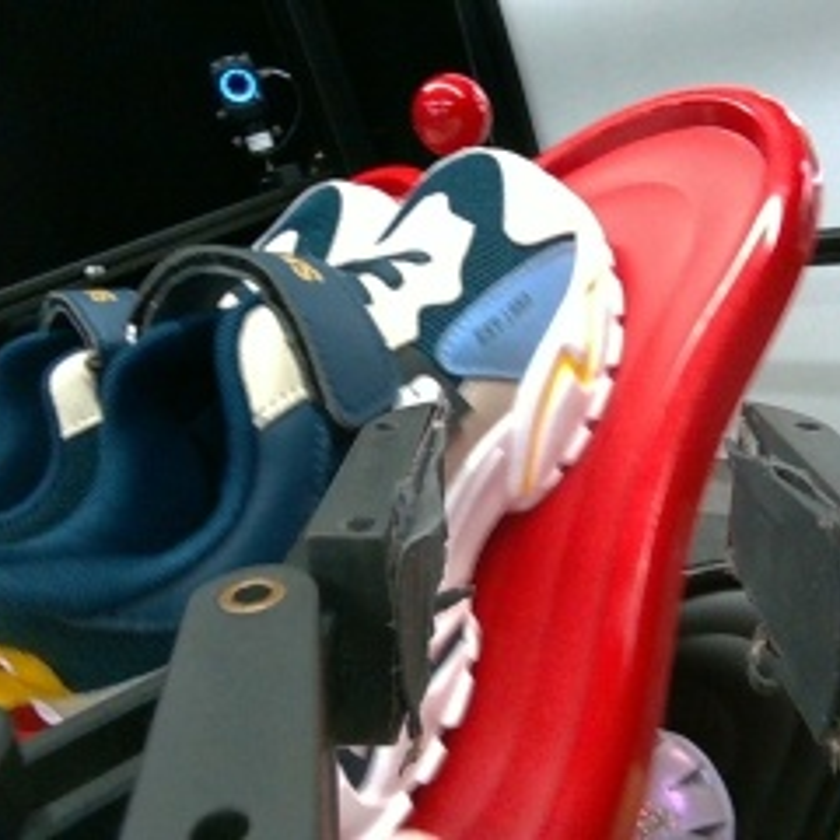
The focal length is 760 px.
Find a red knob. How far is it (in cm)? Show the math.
Pixel: (449, 106)
Opposite edges: (415, 123), (489, 100)
Size in the image = √((489 − 415)² + (123 − 100)²) = 77 px
Physical size ≈ 3.1 cm
Depth = focal length × physical size ÷ size in the image = 760 × 3.1 ÷ 77 = 30.6 cm
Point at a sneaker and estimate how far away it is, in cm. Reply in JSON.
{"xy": [33, 449], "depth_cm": 23.0}
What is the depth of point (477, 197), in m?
0.237
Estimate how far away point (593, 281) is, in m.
0.227
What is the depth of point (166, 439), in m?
0.190
